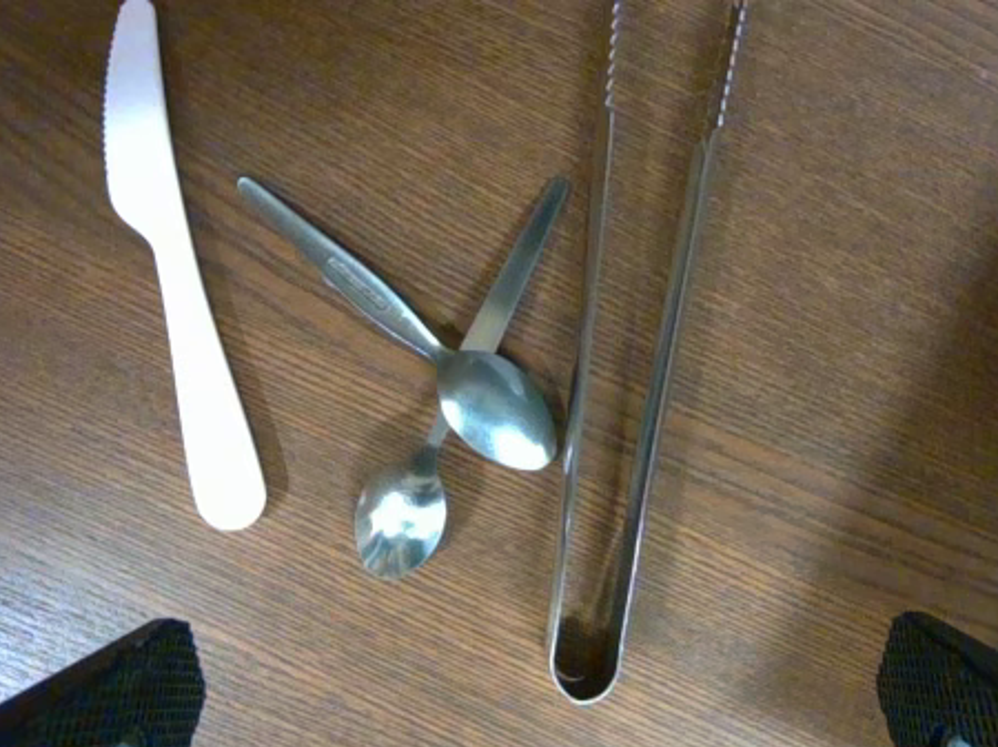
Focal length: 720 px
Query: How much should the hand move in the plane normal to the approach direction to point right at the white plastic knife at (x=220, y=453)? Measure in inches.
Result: left: 4.0 inches, down: 1.6 inches
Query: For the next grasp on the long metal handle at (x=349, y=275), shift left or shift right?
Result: left
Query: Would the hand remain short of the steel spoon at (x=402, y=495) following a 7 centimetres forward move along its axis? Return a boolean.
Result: true
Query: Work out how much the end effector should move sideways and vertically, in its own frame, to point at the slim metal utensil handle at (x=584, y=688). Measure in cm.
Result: right: 1.3 centimetres, down: 11.1 centimetres
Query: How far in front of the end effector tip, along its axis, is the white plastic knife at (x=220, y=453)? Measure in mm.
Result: approx. 123 millimetres
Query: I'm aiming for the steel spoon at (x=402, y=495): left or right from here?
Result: left
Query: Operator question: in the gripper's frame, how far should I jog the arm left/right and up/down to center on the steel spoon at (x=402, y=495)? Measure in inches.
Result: left: 1.7 inches, down: 2.1 inches
